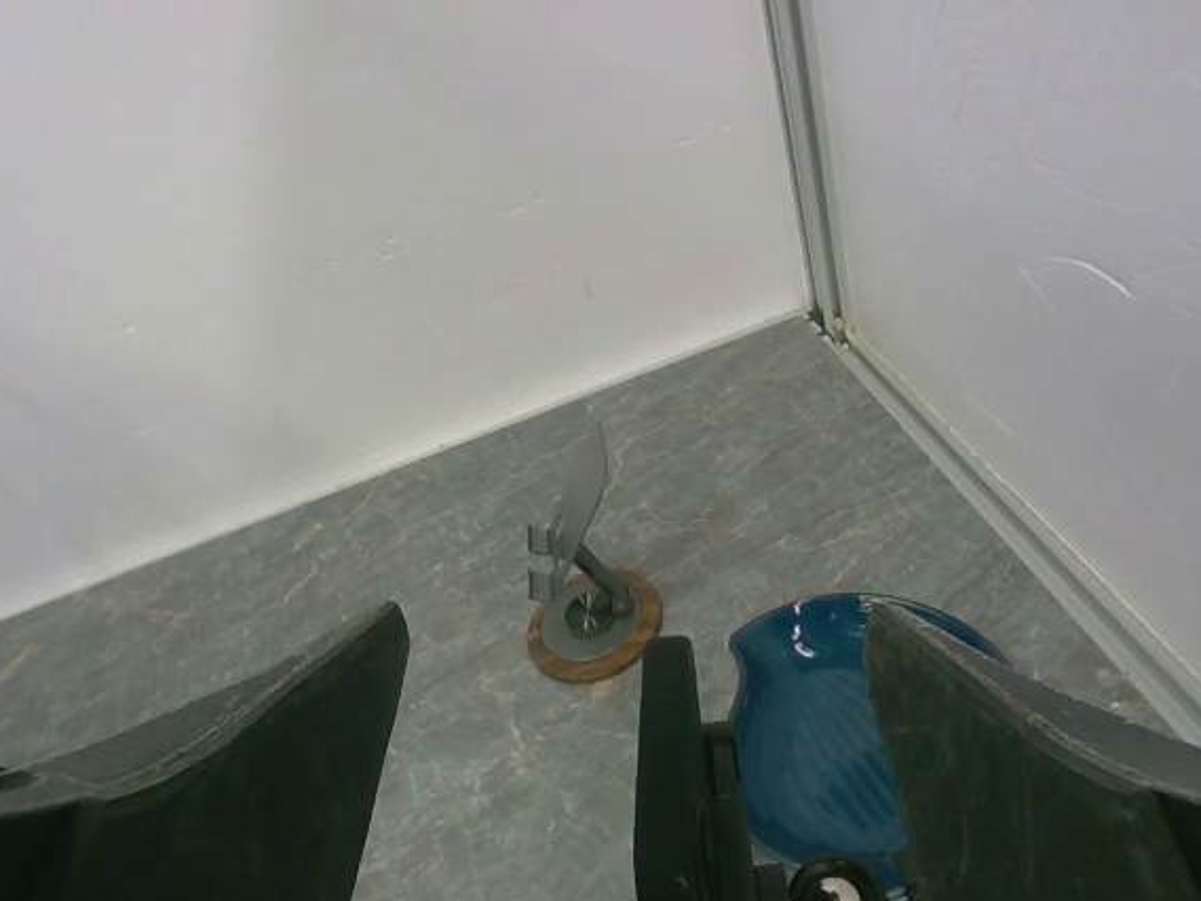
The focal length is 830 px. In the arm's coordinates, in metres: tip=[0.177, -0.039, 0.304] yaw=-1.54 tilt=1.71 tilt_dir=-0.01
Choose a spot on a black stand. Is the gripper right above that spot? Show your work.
Black stand: pixel (678, 826)
Where the gripper would land: (708, 787)
Error right in the image ~ -0.005 m
Error up in the image ~ -0.011 m
Image right, in the arm's axes = (cos(yaw), sin(yaw)) = (cos(-1.54), sin(-1.54)) = (0.031, -1.000)
Image up, in the arm's axes = (-sin(yaw), cos(yaw)) = (1.000, 0.031)
Move = error right * image right + error up * image up = -0.005 * (0.031, -1.000) + (-0.011) * (1.000, 0.031) = (-0.011, 0.005) m
New position = tip + move = (0.177, -0.039) + (-0.011, 0.005) = (0.166, -0.034) m
Distance to move = sqrt((-0.011)**2 + 0.005**2) = 0.012 m
Lined up (within 0.02 m)? 0.012 < 0.02, so yes
